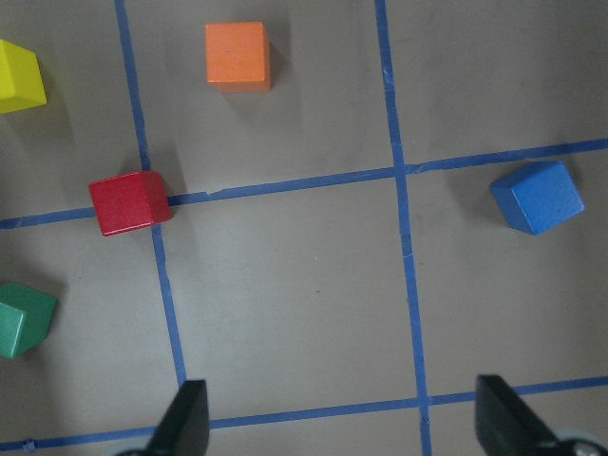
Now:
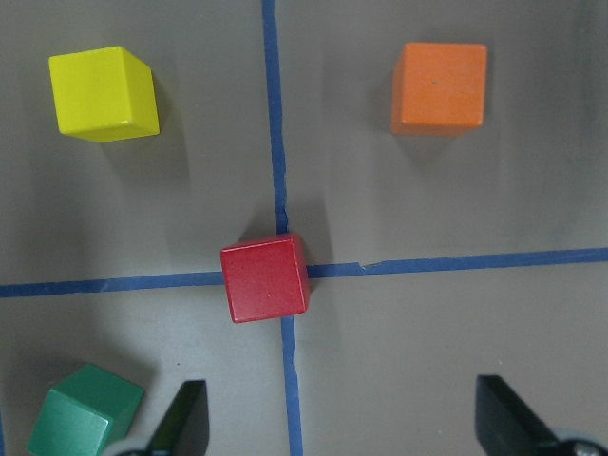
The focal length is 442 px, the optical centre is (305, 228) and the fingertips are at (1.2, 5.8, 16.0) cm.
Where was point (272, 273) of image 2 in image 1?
[127, 197]
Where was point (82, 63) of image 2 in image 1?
out of view
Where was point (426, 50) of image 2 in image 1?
[220, 29]
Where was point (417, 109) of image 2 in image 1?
[217, 72]
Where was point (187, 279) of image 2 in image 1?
[80, 213]
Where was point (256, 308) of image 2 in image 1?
[119, 224]
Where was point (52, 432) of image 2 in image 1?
out of view
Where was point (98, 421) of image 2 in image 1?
[14, 312]
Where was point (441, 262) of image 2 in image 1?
[266, 187]
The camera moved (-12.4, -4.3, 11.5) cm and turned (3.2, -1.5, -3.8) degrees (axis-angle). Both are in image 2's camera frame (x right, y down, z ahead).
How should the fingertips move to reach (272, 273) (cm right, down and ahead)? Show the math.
Match in image 1: (127, 197)
Lens distortion: small
With the camera's turn undone = (127, 197) rotated by (-3.2, 1.5, 3.8) degrees = (142, 211)
Disparity in x = 142 − 272 = -130 px
Pixels from centre = 142 − 305 = -163 px
Depth = (focal length × move right − pixels from centre × move ahead) ÷ disparity = (442 × (-12.4) − (-163) × 11.5) ÷ (-130) = (-5480.8 − (-1874.5)) ÷ (-130) = -3606.3 ÷ (-130) = 27.7 cm
Right of the camera = (x − centre x) × depth ÷ focal length = (272 − 305) × 27.7 ÷ 442 = -2.1 cm
Down from the camera = (y − centre y) × depth ÷ focal length = (273 − 228) × 27.7 ÷ 442 = 2.8 cm
From the fingertips = (right, down, depth) − fingertips = (-2.1, 2.8, 27.7) − (1.2, 5.8, 16.0) = (-3.3, -3.0, 11.7) cm
Between the fingers? no
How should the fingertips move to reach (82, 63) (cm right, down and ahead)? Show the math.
Match in image 1: out of view, so can't triangulate
Depth ≈ 27.6 cm
Right of the camera = (x − centre x) × depth ÷ focal length = (82 − 305) × 27.6 ÷ 442 = -13.9 cm
Down from the camera = (y − centre y) × depth ÷ focal length = (63 − 228) × 27.6 ÷ 442 = -10.3 cm
From the fingertips = (right, down, depth) − fingertips = (-13.9, -10.3, 27.6) − (1.2, 5.8, 16.0) = (-15.1, -16.1, 11.6) cm
Between the fingers? no
